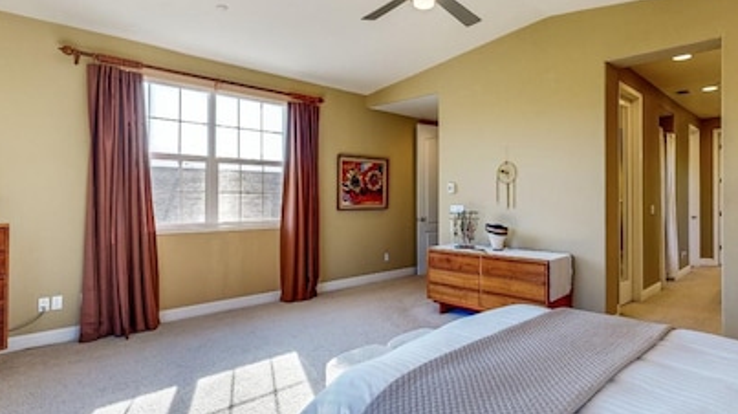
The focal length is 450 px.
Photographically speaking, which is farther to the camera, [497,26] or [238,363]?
[497,26]

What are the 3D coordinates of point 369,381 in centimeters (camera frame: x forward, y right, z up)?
(146, 1, -56)

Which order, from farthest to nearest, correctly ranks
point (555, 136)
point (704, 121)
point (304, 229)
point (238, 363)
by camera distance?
point (704, 121)
point (304, 229)
point (555, 136)
point (238, 363)

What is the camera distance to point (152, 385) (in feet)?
10.1

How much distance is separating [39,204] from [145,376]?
1.77 metres

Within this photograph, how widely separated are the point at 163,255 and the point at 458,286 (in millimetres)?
2830

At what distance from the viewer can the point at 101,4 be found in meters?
3.64

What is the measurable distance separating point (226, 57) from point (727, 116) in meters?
4.50

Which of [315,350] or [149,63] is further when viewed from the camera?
[149,63]

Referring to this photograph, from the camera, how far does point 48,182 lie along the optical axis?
13.0 feet

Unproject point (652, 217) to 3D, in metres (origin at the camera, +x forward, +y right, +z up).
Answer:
(5.10, 3.51, -0.12)

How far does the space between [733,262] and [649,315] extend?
4.14 ft

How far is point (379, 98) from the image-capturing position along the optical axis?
5.87 meters

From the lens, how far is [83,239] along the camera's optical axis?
4.10 m

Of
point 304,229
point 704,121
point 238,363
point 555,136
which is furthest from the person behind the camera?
point 704,121

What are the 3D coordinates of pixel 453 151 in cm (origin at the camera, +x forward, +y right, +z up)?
(497, 99, 64)

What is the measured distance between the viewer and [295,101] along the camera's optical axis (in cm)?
521

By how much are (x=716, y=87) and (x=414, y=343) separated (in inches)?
216

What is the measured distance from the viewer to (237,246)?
196 inches

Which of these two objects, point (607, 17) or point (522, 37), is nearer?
point (607, 17)

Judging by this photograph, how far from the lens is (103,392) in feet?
9.79

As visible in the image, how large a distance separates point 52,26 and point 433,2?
3.26 m

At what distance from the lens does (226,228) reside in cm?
490
